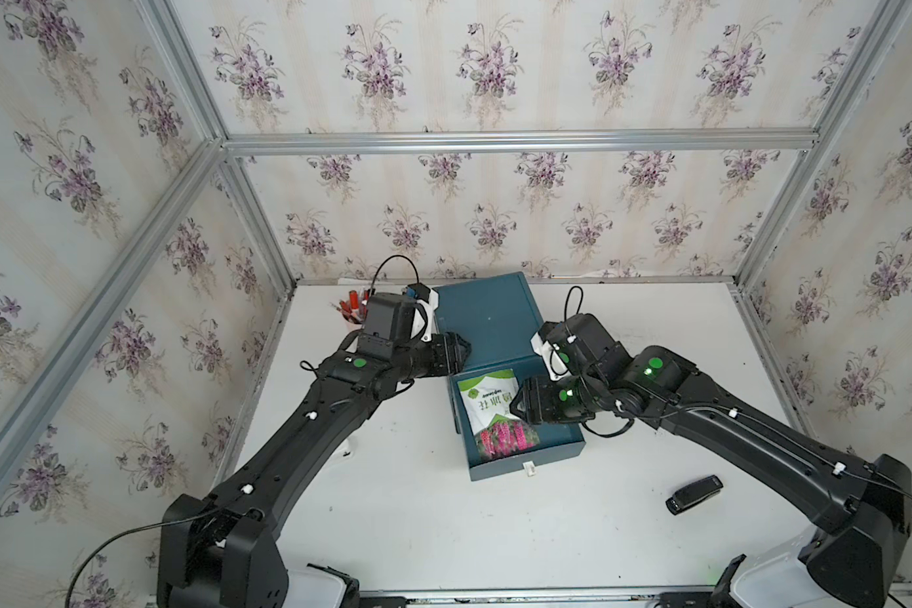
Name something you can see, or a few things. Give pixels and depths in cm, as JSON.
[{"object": "black stapler", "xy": [703, 489], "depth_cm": 83.7}]
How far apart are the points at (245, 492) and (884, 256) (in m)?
1.038
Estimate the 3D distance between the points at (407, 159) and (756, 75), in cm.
69.8
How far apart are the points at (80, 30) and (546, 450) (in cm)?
87.4
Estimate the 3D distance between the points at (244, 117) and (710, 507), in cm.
114.2
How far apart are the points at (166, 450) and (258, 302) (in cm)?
40.9
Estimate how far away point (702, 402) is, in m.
0.495
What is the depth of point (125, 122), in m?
0.739
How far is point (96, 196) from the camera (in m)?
0.685
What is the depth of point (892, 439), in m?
0.835
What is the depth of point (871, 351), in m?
0.877
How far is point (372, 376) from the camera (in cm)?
56.8
